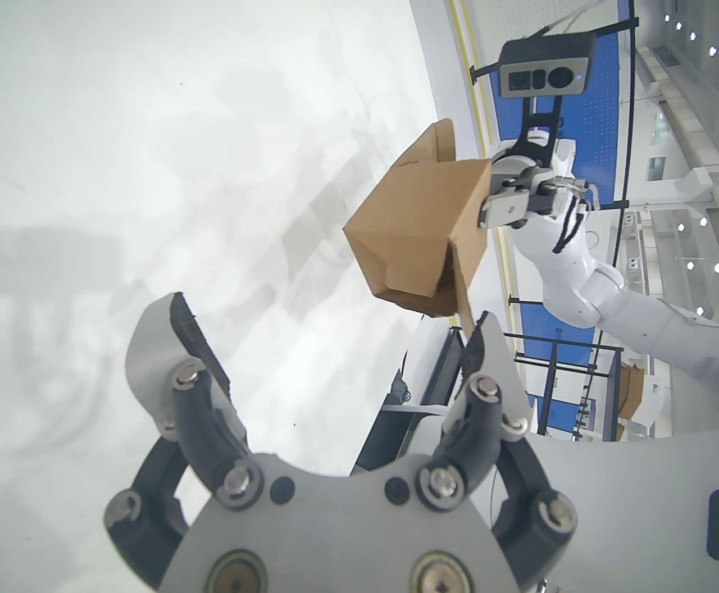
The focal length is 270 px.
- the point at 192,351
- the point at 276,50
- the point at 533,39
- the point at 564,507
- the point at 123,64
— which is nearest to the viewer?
the point at 564,507

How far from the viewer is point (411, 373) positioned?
73.41 inches

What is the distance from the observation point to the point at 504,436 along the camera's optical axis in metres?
0.079

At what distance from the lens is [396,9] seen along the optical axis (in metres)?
0.376

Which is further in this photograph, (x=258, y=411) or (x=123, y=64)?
(x=258, y=411)

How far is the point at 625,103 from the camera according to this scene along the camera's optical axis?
1984mm

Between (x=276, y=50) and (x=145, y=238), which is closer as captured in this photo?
(x=145, y=238)

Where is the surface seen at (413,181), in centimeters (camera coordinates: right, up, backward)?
(5.3, 9.0, -20.2)

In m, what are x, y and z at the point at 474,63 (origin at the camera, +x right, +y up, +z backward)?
(1.168, 2.124, -2.268)

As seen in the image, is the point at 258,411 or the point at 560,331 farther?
the point at 560,331

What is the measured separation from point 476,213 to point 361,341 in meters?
0.245

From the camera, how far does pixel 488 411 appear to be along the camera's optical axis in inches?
3.08

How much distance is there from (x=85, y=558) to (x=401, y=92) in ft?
2.002

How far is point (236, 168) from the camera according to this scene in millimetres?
221

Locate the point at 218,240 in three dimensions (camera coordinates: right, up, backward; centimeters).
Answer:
(-10.1, 4.9, -21.5)

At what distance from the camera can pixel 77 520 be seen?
0.149 metres

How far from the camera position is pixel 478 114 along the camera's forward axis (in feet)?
7.965

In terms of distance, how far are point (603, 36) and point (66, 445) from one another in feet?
11.028

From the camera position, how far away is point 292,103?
256 mm

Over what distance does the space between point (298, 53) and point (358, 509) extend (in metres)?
0.355

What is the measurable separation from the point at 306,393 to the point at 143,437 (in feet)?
0.528

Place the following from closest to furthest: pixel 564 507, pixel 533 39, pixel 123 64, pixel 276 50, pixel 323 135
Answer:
pixel 564 507, pixel 123 64, pixel 533 39, pixel 276 50, pixel 323 135

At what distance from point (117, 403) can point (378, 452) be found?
2.393 feet
